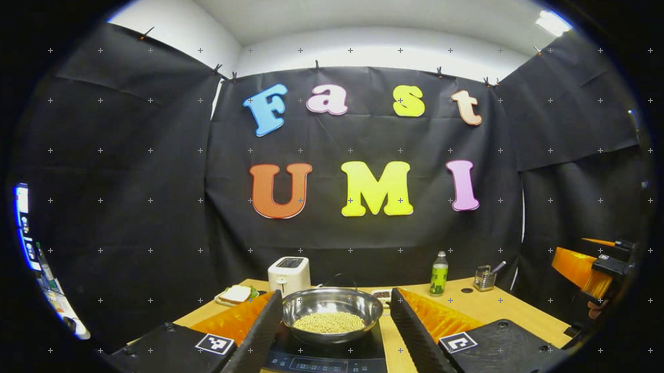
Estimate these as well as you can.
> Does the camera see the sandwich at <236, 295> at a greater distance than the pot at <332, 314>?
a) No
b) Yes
b
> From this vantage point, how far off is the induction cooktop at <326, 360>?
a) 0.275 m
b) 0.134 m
a
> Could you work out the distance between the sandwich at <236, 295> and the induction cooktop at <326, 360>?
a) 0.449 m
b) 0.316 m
a
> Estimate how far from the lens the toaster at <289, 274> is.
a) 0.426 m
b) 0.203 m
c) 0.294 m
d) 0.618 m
d
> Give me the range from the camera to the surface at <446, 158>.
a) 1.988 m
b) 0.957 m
b
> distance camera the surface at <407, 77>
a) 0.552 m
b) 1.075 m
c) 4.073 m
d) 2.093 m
b
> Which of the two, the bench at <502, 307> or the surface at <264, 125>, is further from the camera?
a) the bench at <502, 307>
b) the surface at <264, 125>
b
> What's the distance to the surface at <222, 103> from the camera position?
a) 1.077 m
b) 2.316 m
a
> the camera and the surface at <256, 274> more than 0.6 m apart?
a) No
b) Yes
b
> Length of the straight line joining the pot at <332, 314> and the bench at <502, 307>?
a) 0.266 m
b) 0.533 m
b
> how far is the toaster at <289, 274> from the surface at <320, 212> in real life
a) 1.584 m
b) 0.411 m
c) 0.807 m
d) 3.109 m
b
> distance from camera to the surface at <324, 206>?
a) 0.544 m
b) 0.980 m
b
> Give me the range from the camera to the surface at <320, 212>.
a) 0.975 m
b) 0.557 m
a
